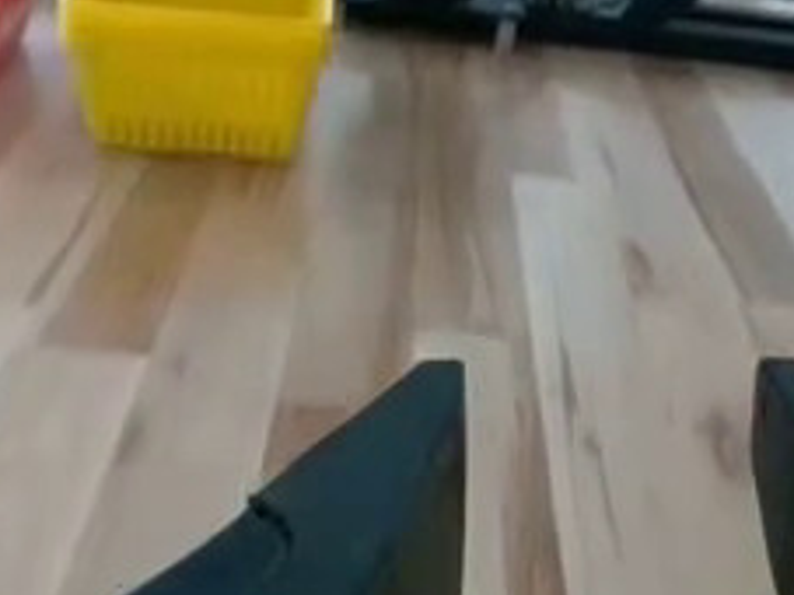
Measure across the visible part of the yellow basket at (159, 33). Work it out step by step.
True size ≈ 11.1 cm
Edges: (62, 28), (328, 44)
Apparent size = √((328 − 62)² + (44 − 28)²) = 266 px
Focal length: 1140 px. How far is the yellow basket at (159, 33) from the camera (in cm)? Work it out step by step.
Depth = focal length × true size / apparent size = 1140 × 11.1 / 266 = 47.6 cm
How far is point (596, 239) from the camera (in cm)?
51.4
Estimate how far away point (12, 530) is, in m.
0.308
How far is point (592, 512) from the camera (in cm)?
35.0
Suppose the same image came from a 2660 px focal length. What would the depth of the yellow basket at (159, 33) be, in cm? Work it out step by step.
Depth = focal length × true size / apparent size = 2660 × 11.1 / 266 = 111.0 cm
